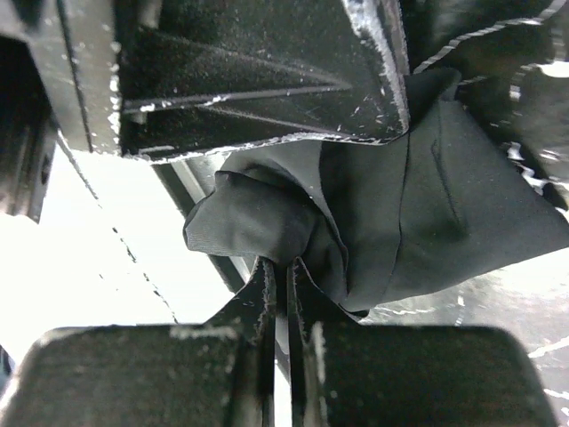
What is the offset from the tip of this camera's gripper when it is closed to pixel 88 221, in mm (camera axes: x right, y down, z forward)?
(-131, -17, 80)

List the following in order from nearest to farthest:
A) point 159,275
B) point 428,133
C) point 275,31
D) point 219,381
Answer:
point 219,381
point 275,31
point 428,133
point 159,275

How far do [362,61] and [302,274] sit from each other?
0.071m

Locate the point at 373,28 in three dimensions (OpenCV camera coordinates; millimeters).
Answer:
(13, -29, 53)

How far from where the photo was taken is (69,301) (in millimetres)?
312

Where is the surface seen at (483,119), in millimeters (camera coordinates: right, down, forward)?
(58, -29, 102)

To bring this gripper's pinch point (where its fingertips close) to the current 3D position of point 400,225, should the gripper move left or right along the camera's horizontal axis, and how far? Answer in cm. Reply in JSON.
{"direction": "right", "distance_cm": 4.2}

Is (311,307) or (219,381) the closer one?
(219,381)

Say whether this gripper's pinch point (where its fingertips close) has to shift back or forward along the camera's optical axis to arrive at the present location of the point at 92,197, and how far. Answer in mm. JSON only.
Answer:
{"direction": "forward", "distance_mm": 66}

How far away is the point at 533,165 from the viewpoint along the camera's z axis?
0.333 feet

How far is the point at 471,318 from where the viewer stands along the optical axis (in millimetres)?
134

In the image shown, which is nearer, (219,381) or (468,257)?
(219,381)

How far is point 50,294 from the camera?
329 mm

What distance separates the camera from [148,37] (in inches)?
2.41

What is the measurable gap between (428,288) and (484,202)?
4.0cm

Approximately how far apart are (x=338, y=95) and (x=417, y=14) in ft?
0.144

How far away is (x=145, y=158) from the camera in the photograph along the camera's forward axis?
0.267 feet

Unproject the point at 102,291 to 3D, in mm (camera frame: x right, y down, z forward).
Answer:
(-144, 57, 268)

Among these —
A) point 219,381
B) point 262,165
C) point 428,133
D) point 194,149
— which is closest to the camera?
point 219,381

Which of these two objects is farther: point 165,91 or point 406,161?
point 406,161

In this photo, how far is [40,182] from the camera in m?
0.065

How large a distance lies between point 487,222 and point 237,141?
8.1 centimetres

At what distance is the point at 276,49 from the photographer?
0.065 metres

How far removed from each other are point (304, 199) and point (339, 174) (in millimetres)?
17

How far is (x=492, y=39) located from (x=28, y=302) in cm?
46.1

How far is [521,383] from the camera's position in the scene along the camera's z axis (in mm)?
31

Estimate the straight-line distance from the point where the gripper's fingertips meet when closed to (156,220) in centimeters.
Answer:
8.9
